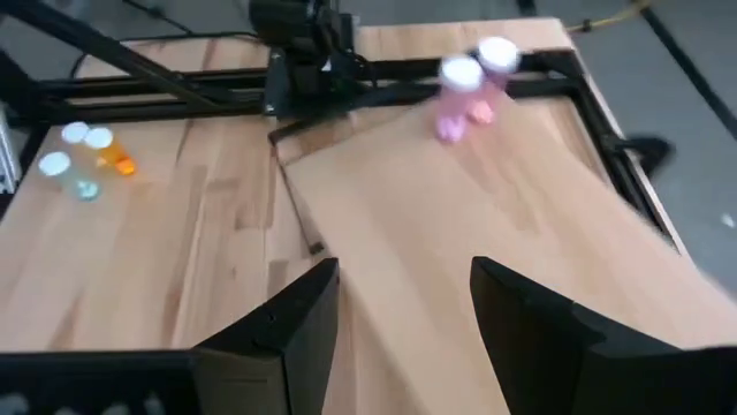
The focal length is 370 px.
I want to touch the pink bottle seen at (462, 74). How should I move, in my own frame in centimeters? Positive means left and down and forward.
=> -4.5, -5.1, 16.2
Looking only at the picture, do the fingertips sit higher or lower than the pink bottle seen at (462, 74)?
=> lower
